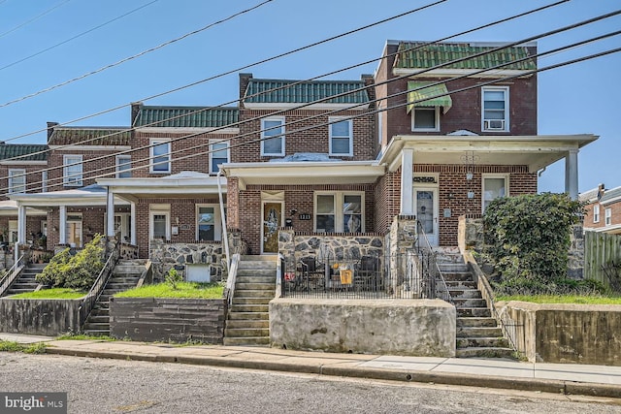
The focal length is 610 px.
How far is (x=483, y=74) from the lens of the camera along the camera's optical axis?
19.1m

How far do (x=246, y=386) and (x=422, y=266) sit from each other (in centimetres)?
562

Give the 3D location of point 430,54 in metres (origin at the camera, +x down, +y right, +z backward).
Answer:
(-4.85, 3.82, -19.42)

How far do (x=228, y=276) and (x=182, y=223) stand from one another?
8.70 meters

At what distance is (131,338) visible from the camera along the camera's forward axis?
14.7 metres

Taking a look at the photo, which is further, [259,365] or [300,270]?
[300,270]

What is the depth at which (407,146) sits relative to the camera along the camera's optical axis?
1573cm

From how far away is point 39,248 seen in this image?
2355cm

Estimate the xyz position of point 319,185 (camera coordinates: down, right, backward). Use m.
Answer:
(-0.73, 0.31, -20.72)

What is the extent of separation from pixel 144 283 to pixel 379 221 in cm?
758

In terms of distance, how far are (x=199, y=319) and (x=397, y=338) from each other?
477 cm

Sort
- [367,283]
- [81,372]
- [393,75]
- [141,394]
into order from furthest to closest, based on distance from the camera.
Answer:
[393,75] > [367,283] > [81,372] > [141,394]

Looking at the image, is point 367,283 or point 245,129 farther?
point 245,129

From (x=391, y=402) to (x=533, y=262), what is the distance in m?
7.48

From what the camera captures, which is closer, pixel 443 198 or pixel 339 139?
pixel 443 198

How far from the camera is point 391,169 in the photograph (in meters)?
18.0

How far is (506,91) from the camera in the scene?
63.5 ft

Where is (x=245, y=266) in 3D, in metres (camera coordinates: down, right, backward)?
(1.64, -1.81, -16.86)

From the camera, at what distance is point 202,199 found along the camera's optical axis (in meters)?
24.1

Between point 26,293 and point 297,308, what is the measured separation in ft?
34.1

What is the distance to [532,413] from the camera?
25.0 feet

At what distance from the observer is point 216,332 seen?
1388 centimetres

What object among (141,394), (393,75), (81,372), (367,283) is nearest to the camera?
(141,394)
